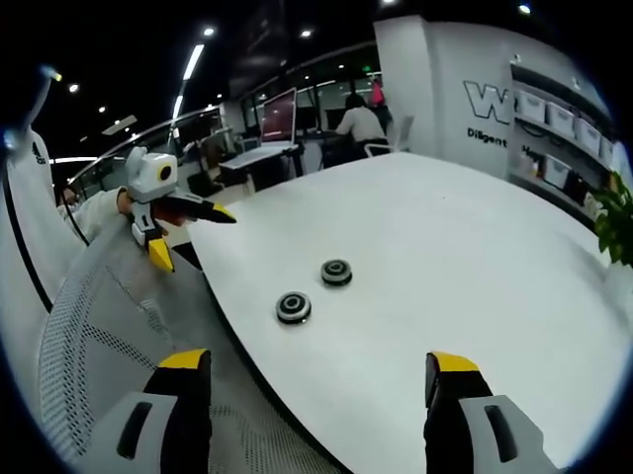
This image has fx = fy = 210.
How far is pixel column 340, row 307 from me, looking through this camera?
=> 25.7cm
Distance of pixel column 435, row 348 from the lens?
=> 19.0cm
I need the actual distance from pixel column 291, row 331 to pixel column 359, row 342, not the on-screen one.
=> 8.1cm
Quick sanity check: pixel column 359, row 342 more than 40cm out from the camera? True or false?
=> False
